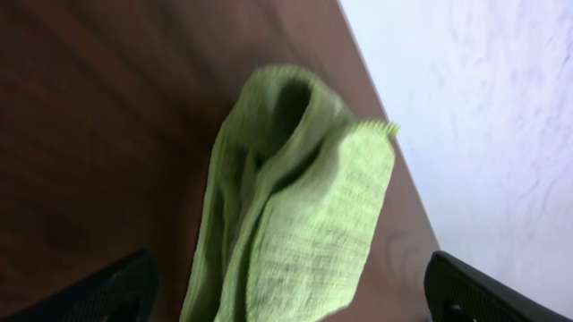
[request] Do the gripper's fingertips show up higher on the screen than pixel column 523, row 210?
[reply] No
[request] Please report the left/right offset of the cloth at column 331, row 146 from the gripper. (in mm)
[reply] Right by 19 mm
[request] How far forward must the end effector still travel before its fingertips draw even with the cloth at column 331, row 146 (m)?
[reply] Roughly 0.04 m
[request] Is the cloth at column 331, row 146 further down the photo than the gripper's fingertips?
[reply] No
